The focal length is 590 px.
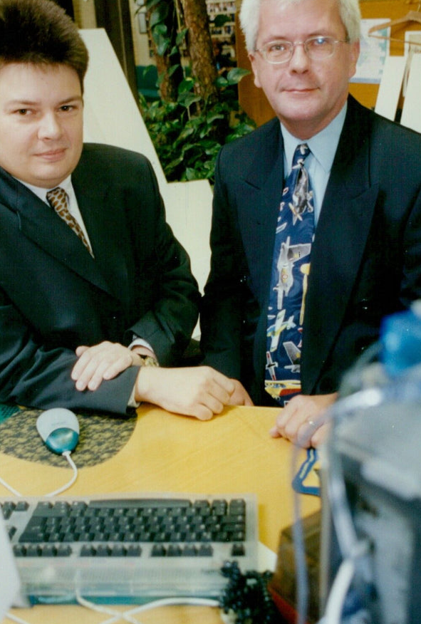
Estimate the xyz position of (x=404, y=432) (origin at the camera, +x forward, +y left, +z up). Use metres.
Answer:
(0.33, -0.11, -0.07)

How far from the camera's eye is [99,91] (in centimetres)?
124

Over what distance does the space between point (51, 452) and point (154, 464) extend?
16cm

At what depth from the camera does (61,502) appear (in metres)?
0.67

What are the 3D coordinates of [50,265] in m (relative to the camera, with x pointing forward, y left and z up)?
(0.85, 0.23, 0.07)

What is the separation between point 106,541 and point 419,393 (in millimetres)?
403

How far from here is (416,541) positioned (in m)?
0.32

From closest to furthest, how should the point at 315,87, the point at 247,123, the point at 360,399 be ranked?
the point at 360,399 → the point at 315,87 → the point at 247,123

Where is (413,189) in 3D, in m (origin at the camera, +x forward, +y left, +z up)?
(0.86, -0.29, 0.17)

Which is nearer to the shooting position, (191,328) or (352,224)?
(352,224)

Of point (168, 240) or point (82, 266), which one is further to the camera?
point (168, 240)

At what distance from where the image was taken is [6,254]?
0.83 meters

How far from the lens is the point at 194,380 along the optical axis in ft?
2.99

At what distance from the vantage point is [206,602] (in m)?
0.56

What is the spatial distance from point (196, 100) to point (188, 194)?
10.1 inches

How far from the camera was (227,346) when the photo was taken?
106 cm

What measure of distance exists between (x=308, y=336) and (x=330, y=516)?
0.46 metres

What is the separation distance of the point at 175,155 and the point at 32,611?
93 centimetres

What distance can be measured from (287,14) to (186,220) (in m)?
0.45

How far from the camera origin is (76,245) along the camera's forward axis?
864mm

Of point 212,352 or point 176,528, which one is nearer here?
point 176,528

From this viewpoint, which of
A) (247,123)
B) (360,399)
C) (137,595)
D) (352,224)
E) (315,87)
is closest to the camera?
(360,399)

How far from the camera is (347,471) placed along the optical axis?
13.5 inches
